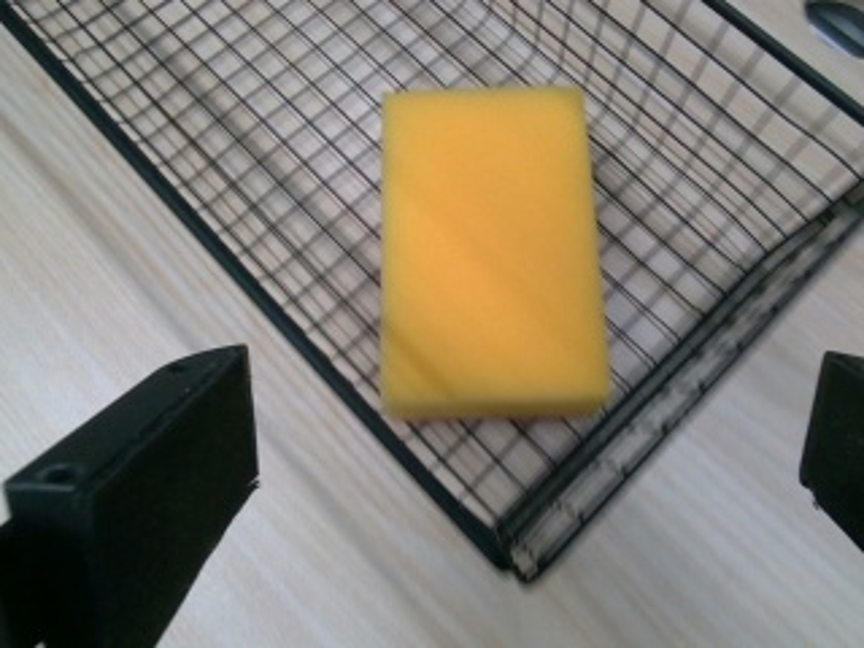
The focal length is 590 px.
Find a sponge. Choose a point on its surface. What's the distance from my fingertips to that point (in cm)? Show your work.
Where the fingertips would meet: at (515, 357), depth ≈ 11.2 cm
Sponge: at (492, 249), depth ≈ 18.4 cm
Forward = object depth − fingertip depth = 18.4 − 11.2 = 7.2 cm
Right of the fingertips ≈ -0.1 cm
Down from the fingertips ≈ -3.0 cm
Straight-line distance = √(forward² + right² + down²) = √(7.2² + (-0.1)² + (-3.0)²) = 7.8 cm
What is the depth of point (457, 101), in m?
0.197
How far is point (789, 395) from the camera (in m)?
0.209
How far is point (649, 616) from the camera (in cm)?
18.8
